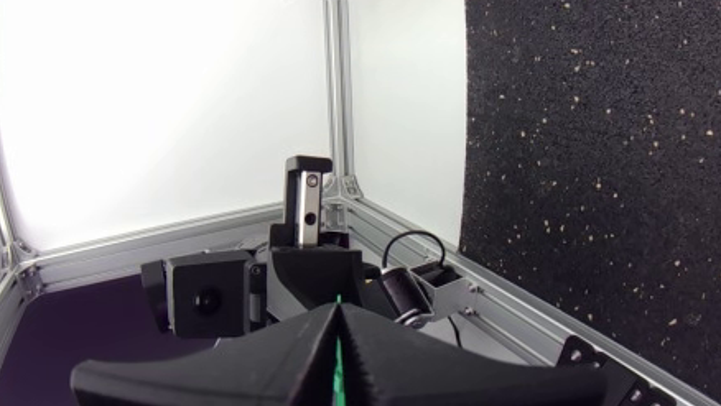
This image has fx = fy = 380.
Input: Say how far the spot at (608, 130) is from the spot at (116, 46).
a. 18 cm
b. 77 cm
c. 29 cm
d. 47 cm
Output: b
Input: I wonder if the spot at (195, 64) is further away from the camera than the spot at (629, 219).
a. No
b. Yes
Output: b
Input: How far would I have to move to get from the spot at (318, 13) to the spot at (195, 64) in a straight line?
a. 243 cm
b. 57 cm
c. 118 cm
d. 28 cm
Output: d
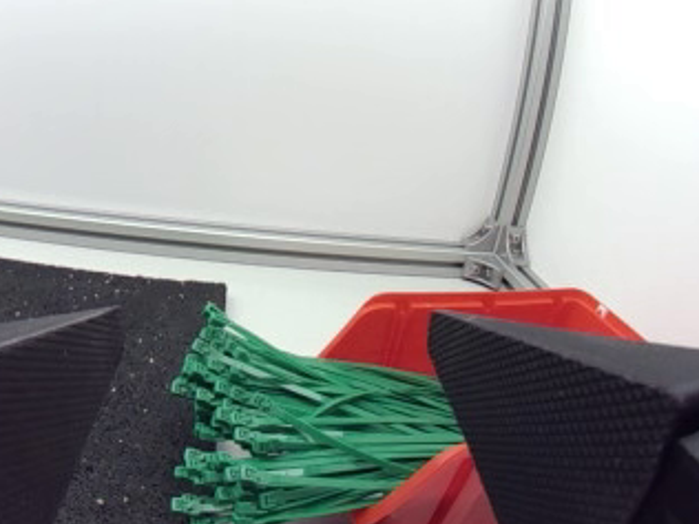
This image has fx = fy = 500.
Input: Say how far the spot at (193, 12) is from the spot at (631, 244).
a. 27 cm
b. 55 cm
c. 111 cm
Output: b
Input: I wonder if the spot at (631, 244) is further away from the camera than the spot at (346, 131).
a. No
b. Yes
Output: a
Input: How far would I have to move to get from the spot at (346, 131) to the spot at (259, 142) in a straight line?
a. 16 cm
b. 7 cm
c. 11 cm
Output: c
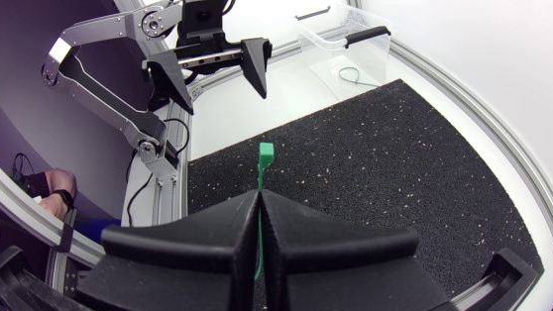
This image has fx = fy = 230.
Input: Say how far the spot at (131, 89) is from the spot at (346, 99).
a. 69 cm
b. 37 cm
c. 128 cm
d. 237 cm
Output: d
Input: I wonder if the spot at (131, 89) is further away from the camera than the spot at (346, 99).
a. No
b. Yes
Output: b
Input: How far would I have to move to get from the spot at (430, 9) to the spot at (315, 11) in a straight line?
a. 21 cm
b. 34 cm
Output: b
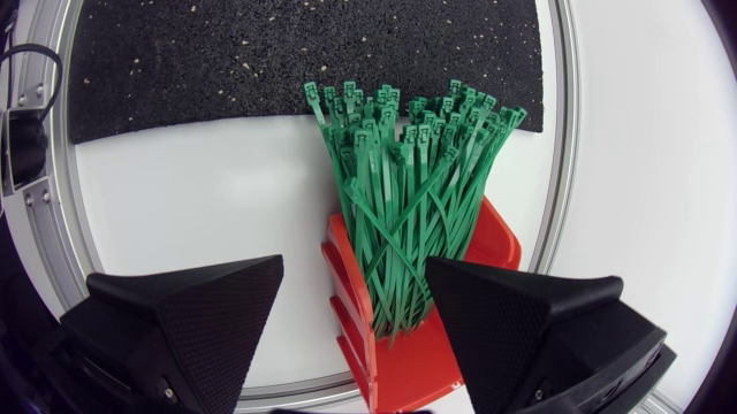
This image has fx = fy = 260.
Input: Say how far the spot at (438, 193) is from the box near (396, 362).
a. 21 cm
b. 88 cm
c. 43 cm
Output: a
Input: I wonder if the box near (396, 362) is further away from the camera than the spot at (211, 298).
a. No
b. Yes
Output: b
Input: How far would I have to move to get from the spot at (377, 160) to the spot at (518, 170) in a straight line?
a. 29 cm
b. 44 cm
Output: a
